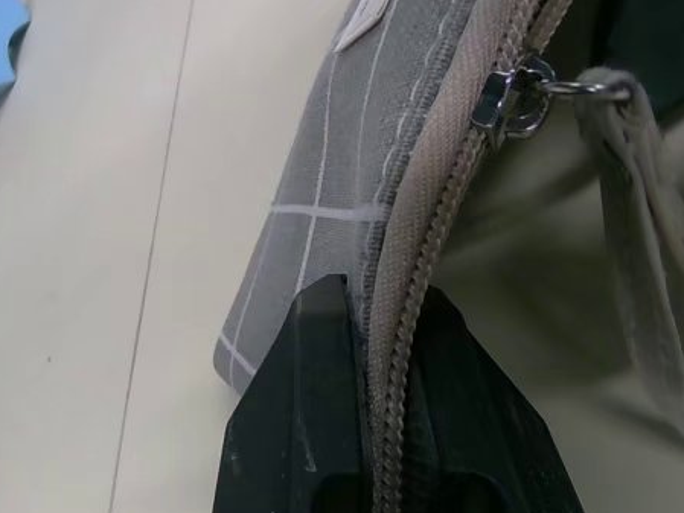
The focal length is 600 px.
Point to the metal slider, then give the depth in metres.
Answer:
[500, 99], 0.068 metres

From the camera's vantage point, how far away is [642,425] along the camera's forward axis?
0.100 m

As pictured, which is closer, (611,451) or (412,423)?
(412,423)

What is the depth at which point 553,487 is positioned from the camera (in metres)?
0.060

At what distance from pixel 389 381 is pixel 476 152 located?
2.8 cm

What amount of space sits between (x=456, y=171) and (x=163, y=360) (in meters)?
0.170

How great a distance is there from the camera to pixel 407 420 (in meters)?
0.066

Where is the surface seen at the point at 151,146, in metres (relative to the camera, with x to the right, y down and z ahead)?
(-0.089, -0.051, 0.275)

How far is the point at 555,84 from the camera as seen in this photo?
0.238 feet

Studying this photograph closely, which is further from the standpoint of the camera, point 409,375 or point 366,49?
point 366,49

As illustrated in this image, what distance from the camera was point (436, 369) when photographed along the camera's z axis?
2.65 inches

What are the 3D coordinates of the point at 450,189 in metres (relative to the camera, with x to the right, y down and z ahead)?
(0.012, -0.008, 0.069)

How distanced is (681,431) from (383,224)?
0.061 meters

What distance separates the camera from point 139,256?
0.251m

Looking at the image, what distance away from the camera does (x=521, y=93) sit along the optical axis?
0.228ft

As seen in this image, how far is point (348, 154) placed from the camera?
103mm

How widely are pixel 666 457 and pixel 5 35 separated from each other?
569mm

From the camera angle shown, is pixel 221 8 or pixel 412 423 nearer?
pixel 412 423
